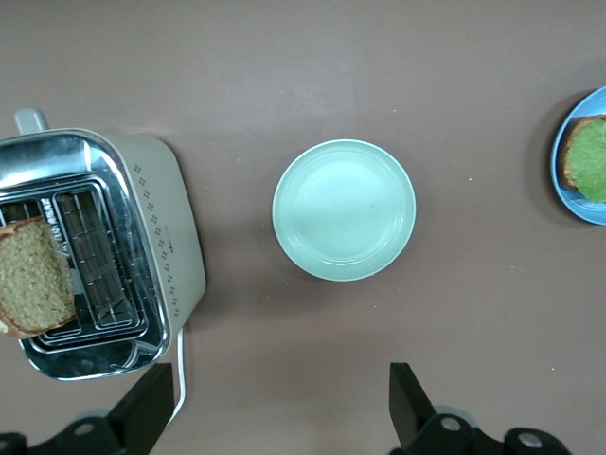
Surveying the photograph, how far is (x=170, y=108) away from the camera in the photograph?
49.4 centimetres

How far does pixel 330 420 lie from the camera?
607mm

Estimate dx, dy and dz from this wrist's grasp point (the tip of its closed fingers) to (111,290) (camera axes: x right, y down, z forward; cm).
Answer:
(-18.8, -0.2, 20.8)

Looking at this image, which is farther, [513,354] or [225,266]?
[513,354]

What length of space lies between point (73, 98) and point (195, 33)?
0.186 m

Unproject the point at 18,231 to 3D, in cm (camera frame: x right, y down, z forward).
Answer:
(-26.2, 0.0, 33.2)

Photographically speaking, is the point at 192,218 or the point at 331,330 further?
the point at 331,330

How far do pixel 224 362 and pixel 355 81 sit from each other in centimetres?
46.2

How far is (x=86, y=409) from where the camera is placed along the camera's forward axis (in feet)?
1.935

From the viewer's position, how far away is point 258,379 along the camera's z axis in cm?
58.6

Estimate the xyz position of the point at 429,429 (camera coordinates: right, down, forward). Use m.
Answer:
(0.035, 0.056, 0.103)

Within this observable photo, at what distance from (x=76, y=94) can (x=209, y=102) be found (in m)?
0.178

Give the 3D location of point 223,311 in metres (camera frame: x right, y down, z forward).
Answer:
(-0.125, 0.122, 0.560)

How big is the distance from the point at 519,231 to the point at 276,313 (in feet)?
1.267

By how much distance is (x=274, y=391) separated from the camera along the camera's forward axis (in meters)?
0.592

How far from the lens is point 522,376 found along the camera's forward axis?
1.971 feet

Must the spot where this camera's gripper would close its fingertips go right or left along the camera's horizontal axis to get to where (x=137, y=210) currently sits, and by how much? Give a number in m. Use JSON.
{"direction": "left", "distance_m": 0.150}

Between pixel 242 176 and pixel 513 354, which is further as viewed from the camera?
pixel 513 354

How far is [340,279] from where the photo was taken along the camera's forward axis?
530mm

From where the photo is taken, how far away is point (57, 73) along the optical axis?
48.0cm

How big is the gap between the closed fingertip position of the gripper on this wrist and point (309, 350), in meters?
0.432

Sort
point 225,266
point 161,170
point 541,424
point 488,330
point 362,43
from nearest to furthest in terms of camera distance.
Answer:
point 161,170 → point 362,43 → point 225,266 → point 488,330 → point 541,424

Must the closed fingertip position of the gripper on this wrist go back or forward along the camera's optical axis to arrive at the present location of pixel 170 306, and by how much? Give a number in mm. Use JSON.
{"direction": "forward", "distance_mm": 221}

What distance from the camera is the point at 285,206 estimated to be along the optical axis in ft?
1.686

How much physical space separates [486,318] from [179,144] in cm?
53.1

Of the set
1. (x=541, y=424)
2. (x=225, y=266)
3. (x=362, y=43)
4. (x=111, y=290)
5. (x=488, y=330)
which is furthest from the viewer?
(x=541, y=424)

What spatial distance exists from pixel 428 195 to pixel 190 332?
413 millimetres
